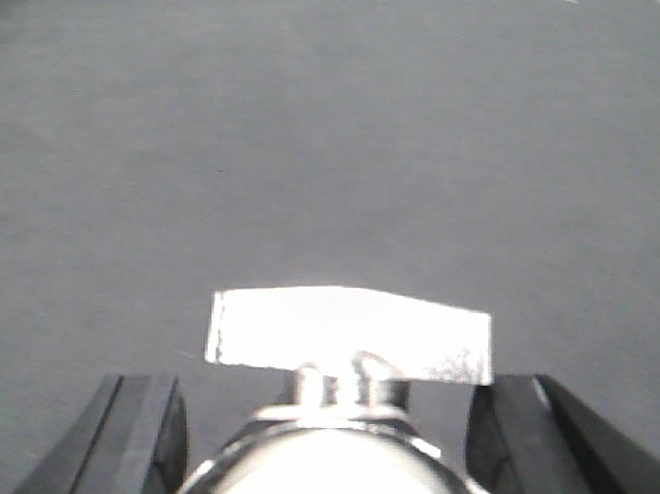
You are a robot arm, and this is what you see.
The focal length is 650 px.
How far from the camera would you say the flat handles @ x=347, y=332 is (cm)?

Approx. 11.1 centimetres

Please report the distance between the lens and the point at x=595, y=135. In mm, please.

Approx. 607 millimetres

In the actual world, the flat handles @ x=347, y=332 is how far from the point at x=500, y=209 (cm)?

Approx. 44.9 centimetres

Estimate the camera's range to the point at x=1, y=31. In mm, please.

Approx. 819 millimetres

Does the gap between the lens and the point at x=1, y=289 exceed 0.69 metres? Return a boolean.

False

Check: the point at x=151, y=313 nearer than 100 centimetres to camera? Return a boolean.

True

